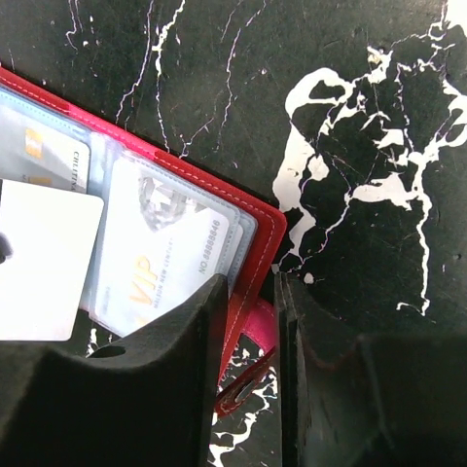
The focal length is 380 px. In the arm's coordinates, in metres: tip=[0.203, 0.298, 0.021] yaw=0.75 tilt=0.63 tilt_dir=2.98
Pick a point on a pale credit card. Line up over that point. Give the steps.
Pale credit card: pixel (165, 238)
Spot straight below the gripper: (250, 280)
Offset right in the picture ~ -0.036 m
Offset up in the picture ~ 0.013 m
Picture right, in the arm's axes = (cos(yaw), sin(yaw)) = (cos(0.75), sin(0.75)) = (0.732, 0.682)
Picture up, in the arm's axes = (-sin(yaw), cos(yaw)) = (-0.682, 0.732)
Move = offset right * picture right + offset up * picture up = -0.036 * (0.732, 0.682) + 0.013 * (-0.682, 0.732) = (-0.035, -0.015) m
Target = tip + move = (0.203, 0.298) + (-0.035, -0.015) = (0.168, 0.283) m
Distance to move = sqrt((-0.035)**2 + (-0.015)**2) = 0.038 m
Lined up before moving (within 0.02 m)? 0.038 >= 0.02, so no
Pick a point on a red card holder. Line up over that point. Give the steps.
Red card holder: pixel (271, 221)
Spot straight below the gripper: (250, 280)
Offset right in the picture ~ 0.008 m
Offset up in the picture ~ 0.025 m
Picture right, in the arm's axes = (cos(yaw), sin(yaw)) = (cos(0.75), sin(0.75)) = (0.732, 0.682)
Picture up, in the arm's axes = (-sin(yaw), cos(yaw)) = (-0.682, 0.732)
Move = offset right * picture right + offset up * picture up = 0.008 * (0.732, 0.682) + 0.025 * (-0.682, 0.732) = (-0.011, 0.024) m
Target = tip + move = (0.203, 0.298) + (-0.011, 0.024) = (0.192, 0.322) m
Distance to move = sqrt((-0.011)**2 + 0.024**2) = 0.026 m
Lined up before moving (within 0.02 m)? 0.026 >= 0.02, so no
